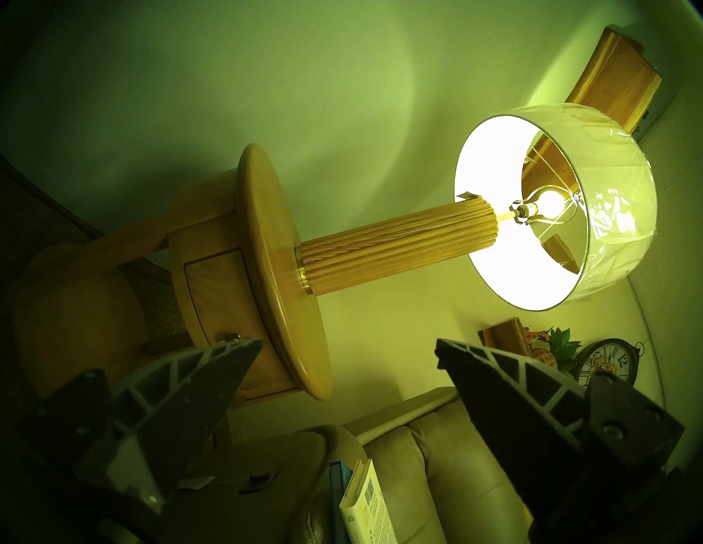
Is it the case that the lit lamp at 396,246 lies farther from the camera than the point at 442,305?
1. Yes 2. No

2. No

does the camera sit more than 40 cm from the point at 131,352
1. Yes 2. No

1. Yes

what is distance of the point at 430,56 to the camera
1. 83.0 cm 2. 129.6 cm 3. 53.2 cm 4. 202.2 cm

3. 53.2 cm

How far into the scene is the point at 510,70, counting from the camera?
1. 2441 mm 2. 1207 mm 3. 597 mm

3. 597 mm

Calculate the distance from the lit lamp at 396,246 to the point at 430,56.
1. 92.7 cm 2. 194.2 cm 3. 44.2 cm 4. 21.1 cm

3. 44.2 cm

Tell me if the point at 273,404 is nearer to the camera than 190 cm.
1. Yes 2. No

1. Yes

